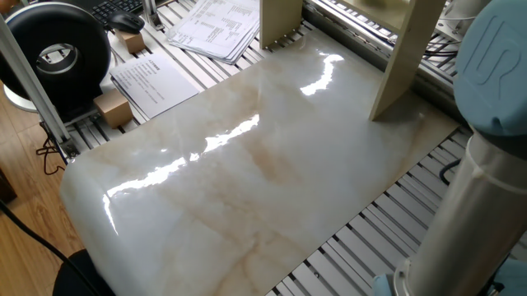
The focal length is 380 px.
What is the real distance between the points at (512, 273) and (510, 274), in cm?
0.3
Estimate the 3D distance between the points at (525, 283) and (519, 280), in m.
0.009
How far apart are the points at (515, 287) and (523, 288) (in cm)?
1.1
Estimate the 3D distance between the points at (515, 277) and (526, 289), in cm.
1.9
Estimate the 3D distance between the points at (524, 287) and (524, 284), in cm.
0.4
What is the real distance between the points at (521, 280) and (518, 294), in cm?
2.5
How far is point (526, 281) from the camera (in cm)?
54.3
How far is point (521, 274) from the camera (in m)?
0.550
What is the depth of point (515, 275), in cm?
54.8
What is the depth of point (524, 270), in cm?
55.4
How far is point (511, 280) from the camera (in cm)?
54.0
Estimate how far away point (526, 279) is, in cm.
54.5
